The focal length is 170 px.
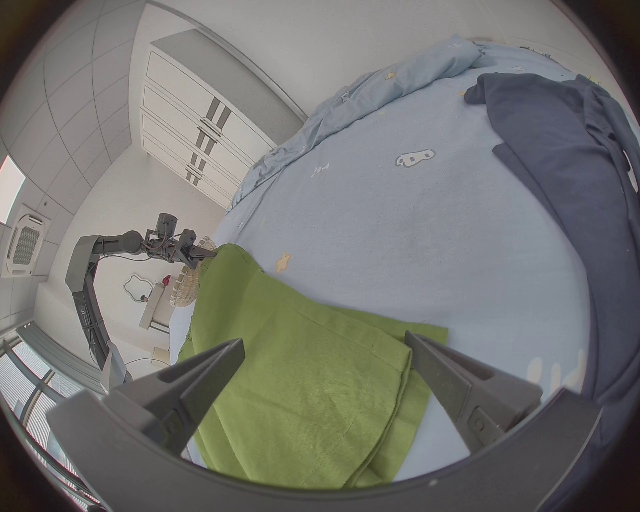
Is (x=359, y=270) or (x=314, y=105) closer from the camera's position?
(x=359, y=270)

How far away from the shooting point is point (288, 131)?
1.269 metres

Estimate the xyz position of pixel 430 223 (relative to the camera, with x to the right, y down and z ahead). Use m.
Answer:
(0.098, -0.029, 0.133)

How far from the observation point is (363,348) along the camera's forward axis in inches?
4.08

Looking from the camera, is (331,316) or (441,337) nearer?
(441,337)

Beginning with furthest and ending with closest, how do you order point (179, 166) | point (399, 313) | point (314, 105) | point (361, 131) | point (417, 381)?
1. point (179, 166)
2. point (314, 105)
3. point (361, 131)
4. point (399, 313)
5. point (417, 381)

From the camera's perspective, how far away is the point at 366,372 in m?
0.095

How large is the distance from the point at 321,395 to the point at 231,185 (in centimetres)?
216.9

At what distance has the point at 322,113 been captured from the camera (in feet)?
1.754

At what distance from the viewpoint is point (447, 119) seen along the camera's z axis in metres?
0.175

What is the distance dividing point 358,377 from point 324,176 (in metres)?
0.339

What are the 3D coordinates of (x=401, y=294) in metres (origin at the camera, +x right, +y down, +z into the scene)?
(0.063, 0.029, 0.123)

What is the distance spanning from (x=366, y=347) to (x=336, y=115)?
2.022 ft

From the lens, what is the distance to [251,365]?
6.10 inches

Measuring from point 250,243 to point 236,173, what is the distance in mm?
1589

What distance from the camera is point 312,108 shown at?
4.079 ft

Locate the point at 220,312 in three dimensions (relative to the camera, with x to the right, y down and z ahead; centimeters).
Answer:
(-13.8, 7.8, 21.7)

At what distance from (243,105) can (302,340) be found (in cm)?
156.6

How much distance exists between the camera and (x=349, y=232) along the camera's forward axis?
197 mm

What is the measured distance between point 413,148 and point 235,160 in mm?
1714

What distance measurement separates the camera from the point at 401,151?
0.684ft

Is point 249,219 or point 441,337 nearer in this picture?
point 441,337

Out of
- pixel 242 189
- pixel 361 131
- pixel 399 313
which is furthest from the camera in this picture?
pixel 242 189
